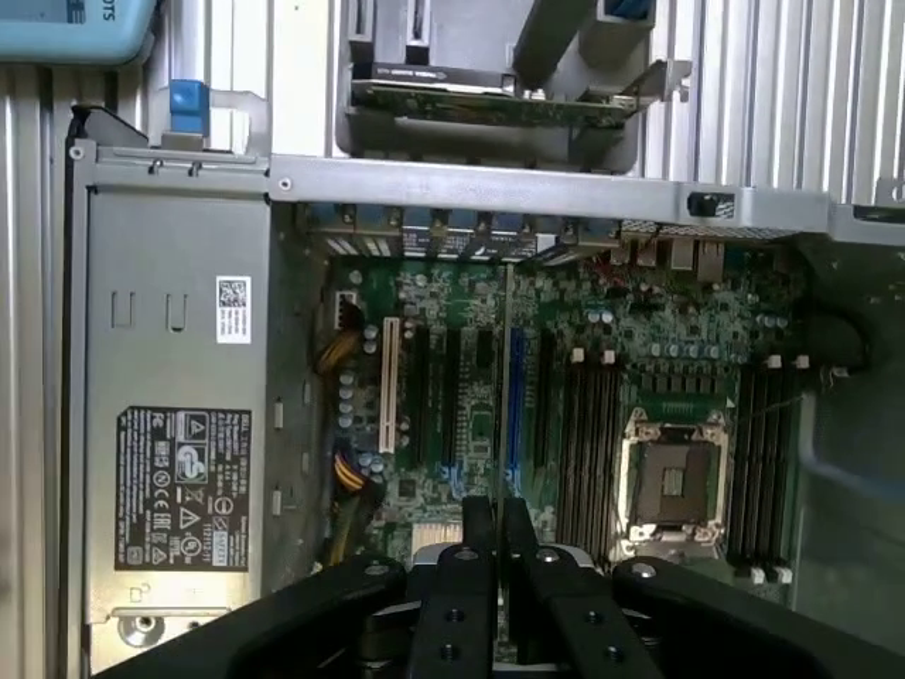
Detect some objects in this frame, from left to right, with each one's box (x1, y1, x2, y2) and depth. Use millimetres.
- open metal computer case: [47, 0, 905, 676]; 372 mm
- green expansion card: [328, 240, 806, 574]; 378 mm
- green expansion card: [351, 64, 652, 133]; 300 mm

